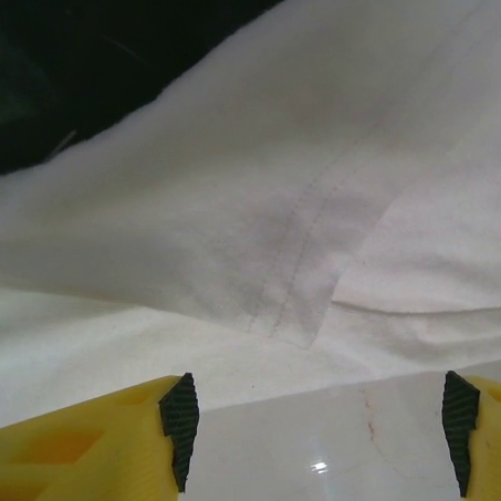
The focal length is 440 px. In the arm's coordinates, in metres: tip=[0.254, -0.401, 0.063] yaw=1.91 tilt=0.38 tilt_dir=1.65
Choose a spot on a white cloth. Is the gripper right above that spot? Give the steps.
White cloth: pixel (404, 179)
Where the gripper would land: (272, 298)
Gap right in the image ≈ 0.041 m
Gap up in the image ≈ 0.029 m
Image right, in the arm's axes = (cos(yaw), sin(yaw)) = (cos(1.91), sin(1.91)) = (-0.333, 0.943)
Image up, in the arm's axes = (-sin(yaw), cos(yaw)) = (-0.943, -0.333)
Move = gap right * image right + gap up * image up = 0.041 * (-0.333, 0.943) + 0.029 * (-0.943, -0.333) = (-0.041, 0.029) m
New position = tip + move = (0.254, -0.401) + (-0.041, 0.029) = (0.213, -0.372) m
Length of the move = sqrt((-0.041)^2 + 0.029^2) = 0.050 m
Lined up (within 0.02 m)? 0.050 >= 0.02, so no
